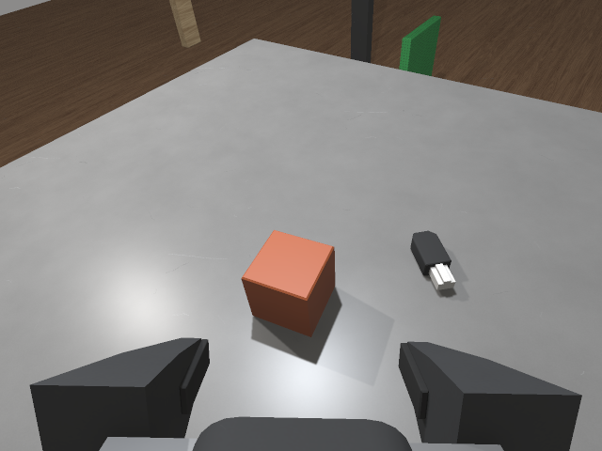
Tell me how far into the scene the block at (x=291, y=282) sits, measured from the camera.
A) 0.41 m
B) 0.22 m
B

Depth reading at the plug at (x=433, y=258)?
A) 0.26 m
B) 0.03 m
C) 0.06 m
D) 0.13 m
A

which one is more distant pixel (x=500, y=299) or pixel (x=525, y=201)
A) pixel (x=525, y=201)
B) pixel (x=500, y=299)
A

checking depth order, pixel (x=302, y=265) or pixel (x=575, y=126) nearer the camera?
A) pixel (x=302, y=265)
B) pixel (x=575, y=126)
A

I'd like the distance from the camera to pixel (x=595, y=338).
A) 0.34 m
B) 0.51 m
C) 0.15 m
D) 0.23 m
D

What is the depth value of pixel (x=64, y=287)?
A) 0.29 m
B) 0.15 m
A

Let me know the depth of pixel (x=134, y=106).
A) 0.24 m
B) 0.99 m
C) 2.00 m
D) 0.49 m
D

